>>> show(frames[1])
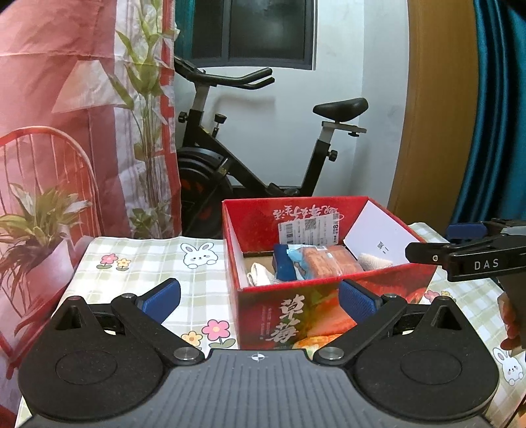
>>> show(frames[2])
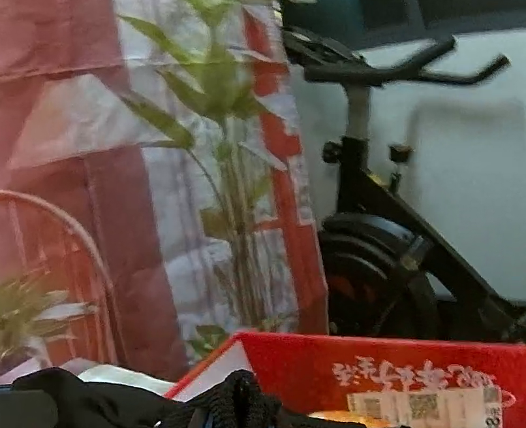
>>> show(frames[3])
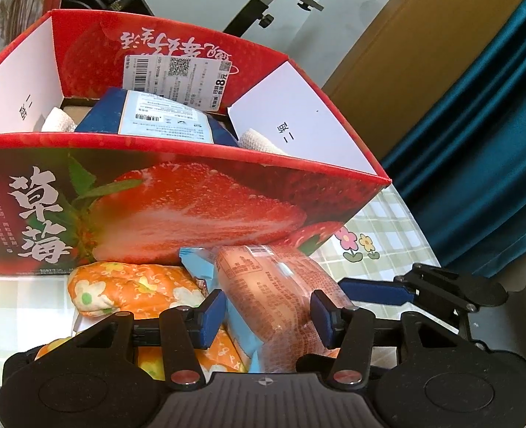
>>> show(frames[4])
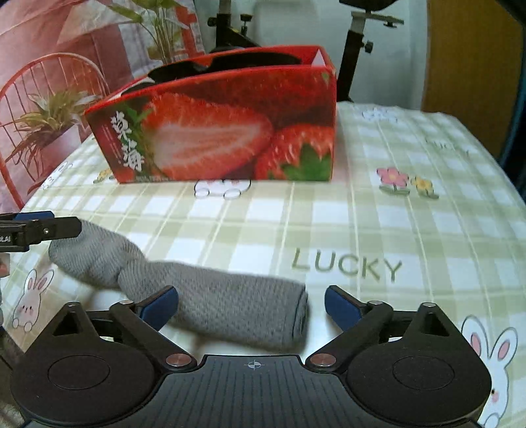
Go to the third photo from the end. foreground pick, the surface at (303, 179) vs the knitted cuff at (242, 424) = The knitted cuff at (242, 424).
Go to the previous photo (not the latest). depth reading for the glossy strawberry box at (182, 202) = 14.8 centimeters.
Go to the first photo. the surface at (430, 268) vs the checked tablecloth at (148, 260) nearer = The surface at (430, 268).
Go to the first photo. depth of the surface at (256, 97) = 120.0 centimeters.
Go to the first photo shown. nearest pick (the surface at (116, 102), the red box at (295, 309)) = The red box at (295, 309).
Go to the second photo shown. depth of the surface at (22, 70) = 61.6 centimeters.
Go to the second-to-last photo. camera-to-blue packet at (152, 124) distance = 23.6 centimeters.
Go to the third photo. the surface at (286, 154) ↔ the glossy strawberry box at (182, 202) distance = 16.0 centimeters.
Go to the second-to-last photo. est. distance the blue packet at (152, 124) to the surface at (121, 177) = 14.3 centimeters.
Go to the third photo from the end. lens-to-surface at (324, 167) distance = 120.0 centimeters.
